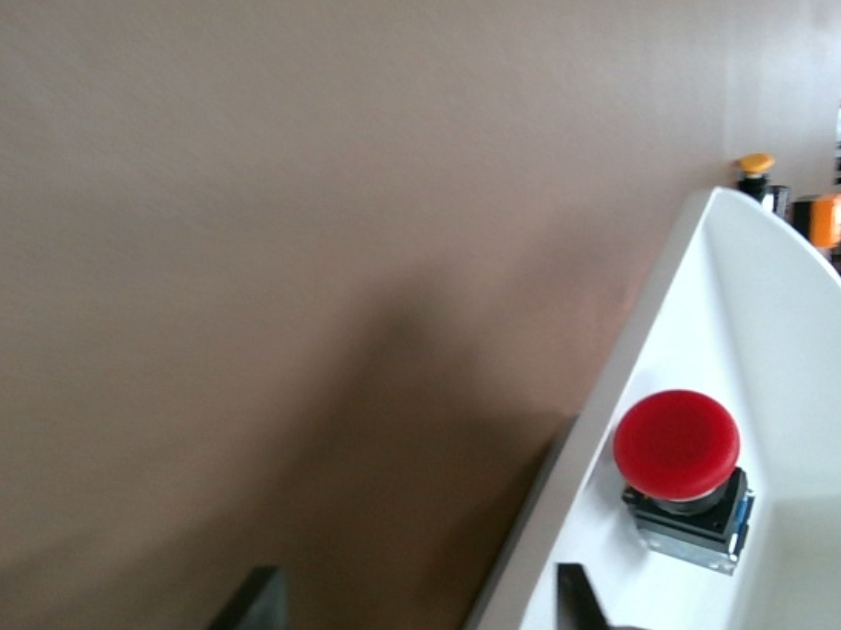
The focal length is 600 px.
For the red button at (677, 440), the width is 3.7cm.
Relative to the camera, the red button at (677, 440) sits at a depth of 18.7cm.
